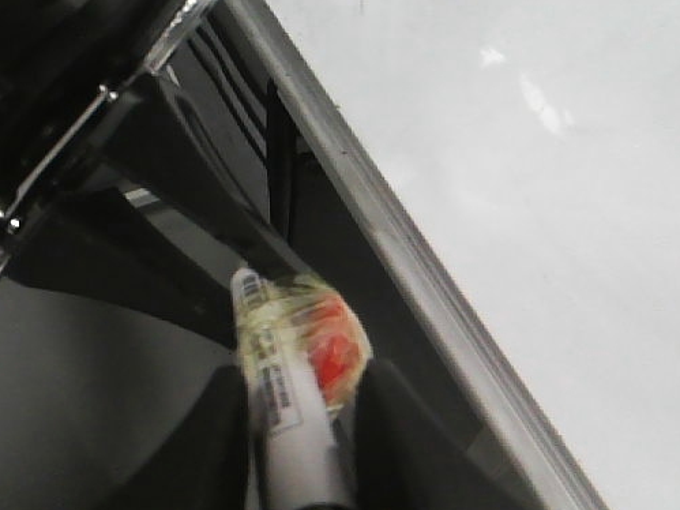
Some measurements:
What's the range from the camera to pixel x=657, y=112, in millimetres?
229
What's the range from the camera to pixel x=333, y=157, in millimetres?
314
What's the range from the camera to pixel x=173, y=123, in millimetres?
161
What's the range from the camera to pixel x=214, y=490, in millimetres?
89
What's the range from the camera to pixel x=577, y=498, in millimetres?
228
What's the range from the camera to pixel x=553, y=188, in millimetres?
249
